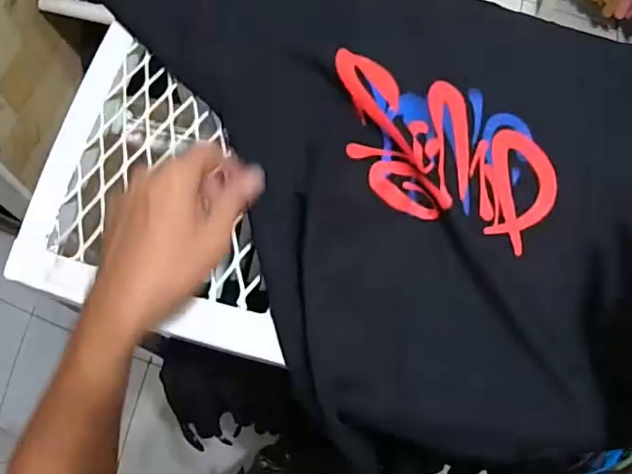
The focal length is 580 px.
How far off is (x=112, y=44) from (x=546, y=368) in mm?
501

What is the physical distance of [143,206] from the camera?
36.1cm

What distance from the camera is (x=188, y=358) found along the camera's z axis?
67.6 centimetres

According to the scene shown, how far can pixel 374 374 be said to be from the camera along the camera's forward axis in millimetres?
425

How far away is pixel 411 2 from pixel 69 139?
370mm

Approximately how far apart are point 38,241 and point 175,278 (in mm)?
186

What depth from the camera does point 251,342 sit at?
44.0cm

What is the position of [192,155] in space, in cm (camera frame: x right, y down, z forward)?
(-8.4, -5.4, 38.4)

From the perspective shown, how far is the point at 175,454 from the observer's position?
56.24 inches

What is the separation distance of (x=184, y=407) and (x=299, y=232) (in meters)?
0.42

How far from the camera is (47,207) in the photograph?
0.48 metres

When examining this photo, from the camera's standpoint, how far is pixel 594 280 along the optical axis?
45.0 centimetres

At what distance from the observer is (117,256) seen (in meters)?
0.36

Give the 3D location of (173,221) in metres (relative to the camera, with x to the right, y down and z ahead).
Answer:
(-0.091, -0.009, 0.362)

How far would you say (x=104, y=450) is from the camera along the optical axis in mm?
367

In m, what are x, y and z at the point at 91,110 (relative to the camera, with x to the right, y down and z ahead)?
(-0.215, -0.116, 0.508)
